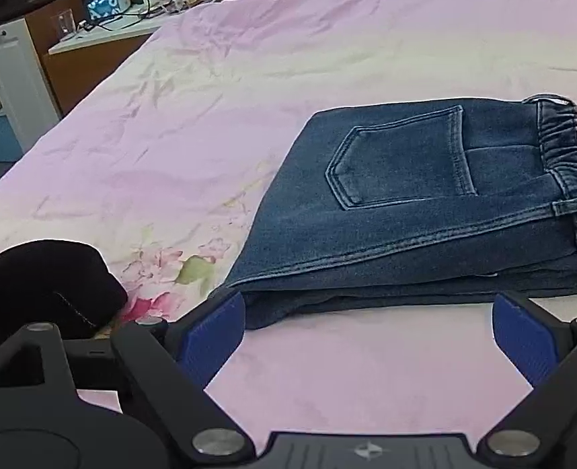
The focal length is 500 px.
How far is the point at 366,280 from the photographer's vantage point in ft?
1.188

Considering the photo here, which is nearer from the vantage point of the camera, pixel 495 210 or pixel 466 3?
pixel 495 210

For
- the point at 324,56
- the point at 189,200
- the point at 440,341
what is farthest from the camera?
the point at 324,56

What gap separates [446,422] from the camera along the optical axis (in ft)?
0.958

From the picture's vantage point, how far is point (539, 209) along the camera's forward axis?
33.3 centimetres

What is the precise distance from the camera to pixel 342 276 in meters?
0.365

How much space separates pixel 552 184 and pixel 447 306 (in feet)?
0.407

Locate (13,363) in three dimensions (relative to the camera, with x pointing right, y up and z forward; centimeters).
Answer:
(-5.5, -2.6, 8.7)

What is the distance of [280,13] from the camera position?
91.3 centimetres

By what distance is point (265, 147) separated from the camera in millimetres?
601

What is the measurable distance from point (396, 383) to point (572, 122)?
268 mm

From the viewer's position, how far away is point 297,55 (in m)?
0.788

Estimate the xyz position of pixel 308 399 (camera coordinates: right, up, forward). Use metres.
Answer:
(0.011, -0.113, 0.334)

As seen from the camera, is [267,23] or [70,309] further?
[267,23]

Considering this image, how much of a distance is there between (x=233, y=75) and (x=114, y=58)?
2.885ft

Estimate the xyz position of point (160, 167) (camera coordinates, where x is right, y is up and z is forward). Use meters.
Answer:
(-0.166, 0.082, 0.631)

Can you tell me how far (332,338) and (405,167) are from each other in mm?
169

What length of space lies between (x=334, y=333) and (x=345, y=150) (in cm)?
19.2

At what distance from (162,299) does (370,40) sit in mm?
540

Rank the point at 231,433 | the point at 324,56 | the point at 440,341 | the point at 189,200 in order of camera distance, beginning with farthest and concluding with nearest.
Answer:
the point at 324,56 → the point at 189,200 → the point at 440,341 → the point at 231,433

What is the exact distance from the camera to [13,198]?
0.685 metres

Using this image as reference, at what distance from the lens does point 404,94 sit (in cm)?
61.8

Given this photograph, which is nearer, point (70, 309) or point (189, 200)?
point (70, 309)
